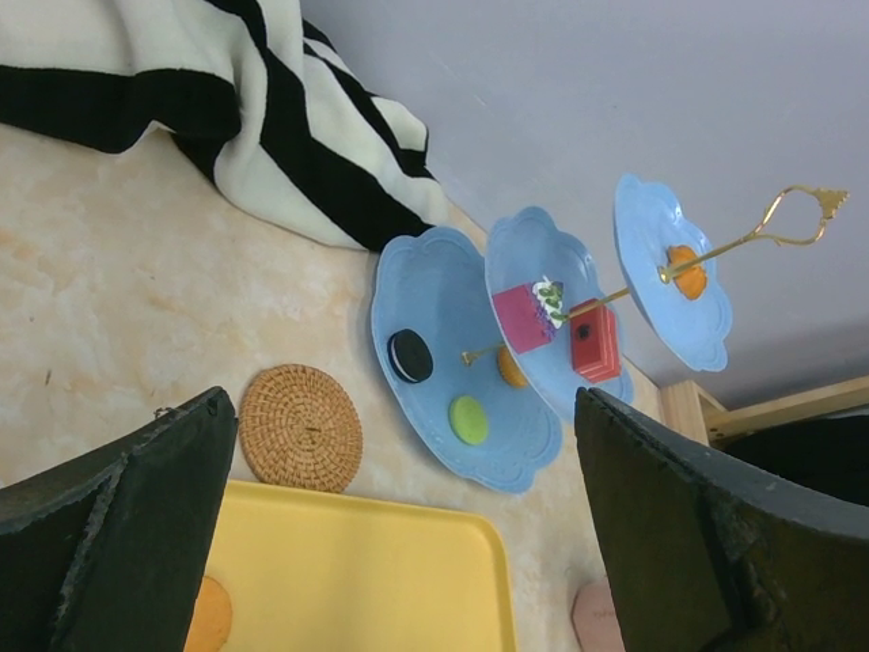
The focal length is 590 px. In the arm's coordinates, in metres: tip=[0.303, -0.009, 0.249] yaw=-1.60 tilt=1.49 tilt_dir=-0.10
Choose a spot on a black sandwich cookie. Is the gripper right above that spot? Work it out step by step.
Black sandwich cookie: at (412, 360)
Going straight down, the gripper lands at: (102, 554)
Offset right in the image ≈ 0.198 m
Offset up in the image ≈ 0.185 m
Image right, in the arm's axes = (cos(yaw), sin(yaw)) = (cos(-1.60), sin(-1.60)) = (-0.029, -1.000)
Image up, in the arm's axes = (-sin(yaw), cos(yaw)) = (1.000, -0.029)
Move = offset right × image right + offset up × image up = 0.198 × (-0.029, -1.000) + 0.185 × (1.000, -0.029) = (0.179, -0.203) m
Target = tip + move = (0.303, -0.009) + (0.179, -0.203) = (0.482, -0.212) m
Length of the move = √(0.179² + (-0.203)²) = 0.271 m
Lined up (within 0.02 m)? 0.271 ≥ 0.02, so no
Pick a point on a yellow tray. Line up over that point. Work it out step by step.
Yellow tray: at (352, 573)
Going straight down, the gripper lands at: (102, 554)
Offset right in the image ≈ 0.155 m
Offset up in the image ≈ 0.012 m, ignoring height (the point only appears below the landing spot because of the viewpoint)
Image right, in the arm's axes = (cos(yaw), sin(yaw)) = (cos(-1.60), sin(-1.60)) = (-0.029, -1.000)
Image up, in the arm's axes = (-sin(yaw), cos(yaw)) = (1.000, -0.029)
Move = offset right × image right + offset up × image up = 0.155 × (-0.029, -1.000) + 0.012 × (1.000, -0.029) = (0.008, -0.155) m
Target = tip + move = (0.303, -0.009) + (0.008, -0.155) = (0.311, -0.164) m
Length of the move = √(0.008² + (-0.155)²) = 0.155 m
Lined up before the move (within 0.02 m)? 0.155 ≥ 0.02, so no
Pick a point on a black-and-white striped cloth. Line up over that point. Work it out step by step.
Black-and-white striped cloth: at (83, 71)
Going straight down, the gripper lands at: (102, 554)
Offset right in the image ≈ -0.099 m
Offset up in the image ≈ 0.234 m
Image right, in the arm's axes = (cos(yaw), sin(yaw)) = (cos(-1.60), sin(-1.60)) = (-0.029, -1.000)
Image up, in the arm's axes = (-sin(yaw), cos(yaw)) = (1.000, -0.029)
Move = offset right × image right + offset up × image up = -0.099 × (-0.029, -1.000) + 0.234 × (1.000, -0.029) = (0.237, 0.092) m
Target = tip + move = (0.303, -0.009) + (0.237, 0.092) = (0.540, 0.083) m
Length of the move = √(0.237² + 0.092²) = 0.254 m
Lined up before the move (within 0.02 m)? 0.254 ≥ 0.02, so no
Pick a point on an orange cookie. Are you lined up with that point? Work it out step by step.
Orange cookie: at (208, 617)
Going straight down, the gripper lands at: (102, 554)
Offset right in the image ≈ 0.057 m
Offset up in the image ≈ -0.024 m
Image right, in the arm's axes = (cos(yaw), sin(yaw)) = (cos(-1.60), sin(-1.60)) = (-0.029, -1.000)
Image up, in the arm's axes = (-sin(yaw), cos(yaw)) = (1.000, -0.029)
Move = offset right × image right + offset up × image up = 0.057 × (-0.029, -1.000) + (-0.024) × (1.000, -0.029) = (-0.026, -0.056) m
Target = tip + move = (0.303, -0.009) + (-0.026, -0.056) = (0.277, -0.065) m
Length of the move = √((-0.026)² + (-0.056)²) = 0.062 m
Lined up (within 0.02 m)? 0.062 ≥ 0.02, so no
